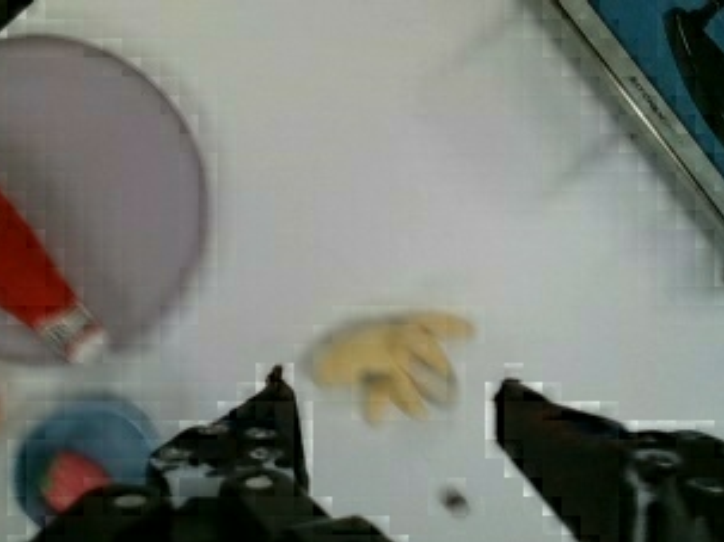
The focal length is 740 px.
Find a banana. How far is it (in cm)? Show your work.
Location: (390, 359)
Edge pixels: (384, 320), (409, 417)
Span in the image = √((409 − 384)² + (417 − 320)²) = 100 px
True span ≈ 8.0 cm
Depth = focal length × true span ÷ span in the image = 740 × 8.0 ÷ 100 = 59.2 cm
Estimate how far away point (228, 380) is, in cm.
59.0
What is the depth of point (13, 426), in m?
0.588
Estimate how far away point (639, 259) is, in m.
0.589
